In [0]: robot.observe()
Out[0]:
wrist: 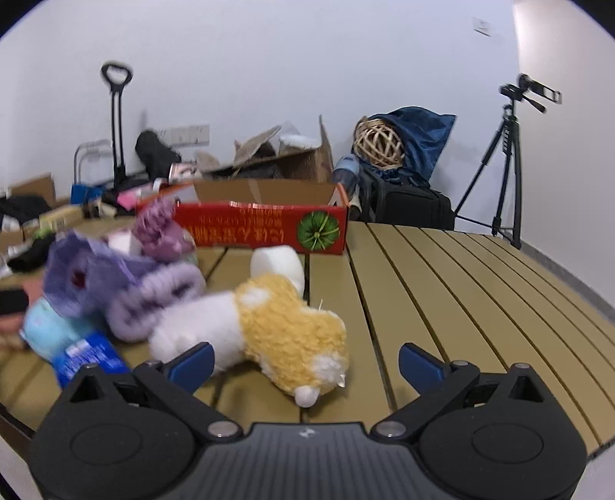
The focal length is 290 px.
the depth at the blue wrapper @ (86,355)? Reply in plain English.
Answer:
From where the picture was taken, the blue wrapper @ (86,355) is about 153 mm away.
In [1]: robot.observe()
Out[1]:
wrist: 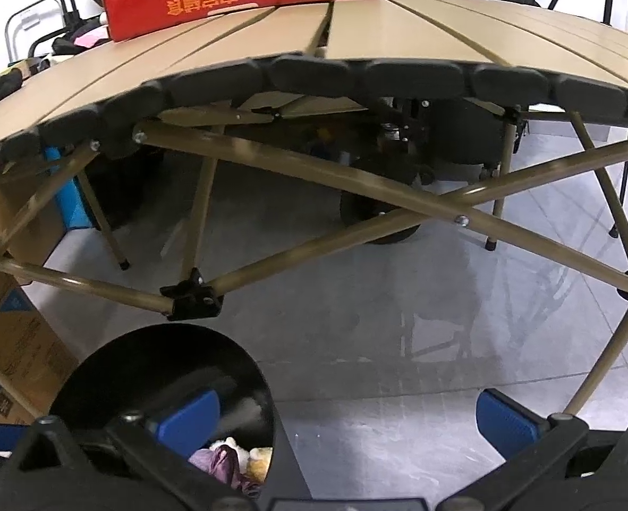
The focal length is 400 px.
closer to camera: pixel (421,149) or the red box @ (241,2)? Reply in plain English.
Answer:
Measured from the camera, the closer of pixel (421,149) and the red box @ (241,2) is the red box @ (241,2).
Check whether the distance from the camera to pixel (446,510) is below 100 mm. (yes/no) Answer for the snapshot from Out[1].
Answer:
Yes
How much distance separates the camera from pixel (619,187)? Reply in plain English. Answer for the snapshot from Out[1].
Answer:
The distance between the camera and pixel (619,187) comes out to 942 mm.
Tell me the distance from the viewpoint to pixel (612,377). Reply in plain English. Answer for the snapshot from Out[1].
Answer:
The depth of pixel (612,377) is 502 mm.
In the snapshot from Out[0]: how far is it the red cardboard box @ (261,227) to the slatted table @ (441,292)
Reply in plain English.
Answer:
distance from the red cardboard box @ (261,227) to the slatted table @ (441,292) is roughly 256 mm
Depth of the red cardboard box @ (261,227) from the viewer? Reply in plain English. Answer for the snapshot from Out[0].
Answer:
The distance from the camera to the red cardboard box @ (261,227) is 395 mm.
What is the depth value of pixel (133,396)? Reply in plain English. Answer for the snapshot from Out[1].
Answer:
The distance between the lens and pixel (133,396) is 362 mm.
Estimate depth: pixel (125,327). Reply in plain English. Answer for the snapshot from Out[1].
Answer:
From the lens, pixel (125,327) is about 732 mm away.
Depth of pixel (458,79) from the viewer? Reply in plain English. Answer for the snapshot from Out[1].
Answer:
The z-distance from the camera to pixel (458,79) is 106 mm.
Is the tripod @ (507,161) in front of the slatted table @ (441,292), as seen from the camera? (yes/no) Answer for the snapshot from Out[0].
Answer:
No
